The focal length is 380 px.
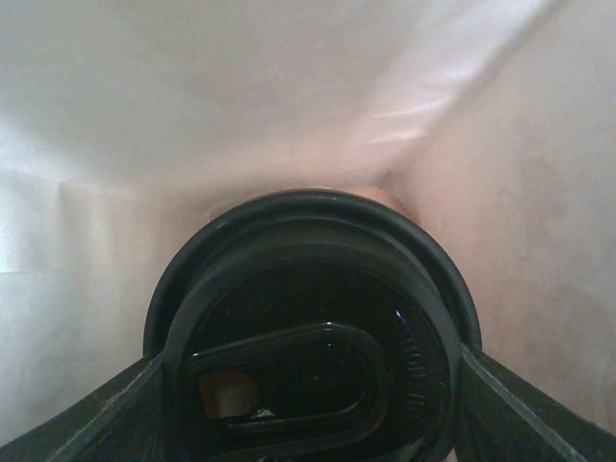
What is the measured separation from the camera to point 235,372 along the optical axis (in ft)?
0.291

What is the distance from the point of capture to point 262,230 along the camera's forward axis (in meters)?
0.094

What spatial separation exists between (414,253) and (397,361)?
28mm

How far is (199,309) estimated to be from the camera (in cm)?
8.3

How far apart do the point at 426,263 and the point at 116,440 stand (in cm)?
8.0

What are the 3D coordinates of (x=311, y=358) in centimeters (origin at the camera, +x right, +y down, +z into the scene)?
(0.2, 3.0, 8.9)

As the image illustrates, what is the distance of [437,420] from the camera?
0.086m

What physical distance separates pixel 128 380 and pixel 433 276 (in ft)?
0.249

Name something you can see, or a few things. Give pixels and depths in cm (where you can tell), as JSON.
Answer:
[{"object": "white paper bag", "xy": [290, 87]}, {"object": "takeout coffee", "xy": [308, 319], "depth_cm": 8.7}]

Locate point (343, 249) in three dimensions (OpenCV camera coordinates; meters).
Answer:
(0.009, 0.004, 0.083)

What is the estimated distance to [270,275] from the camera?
0.085 meters

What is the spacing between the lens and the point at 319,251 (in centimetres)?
8.2

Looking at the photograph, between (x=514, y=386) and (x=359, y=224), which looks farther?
(x=359, y=224)

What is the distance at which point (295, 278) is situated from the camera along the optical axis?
0.085 metres

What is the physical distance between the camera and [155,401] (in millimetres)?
85

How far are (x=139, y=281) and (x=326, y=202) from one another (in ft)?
0.505

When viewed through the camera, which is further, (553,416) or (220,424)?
(220,424)
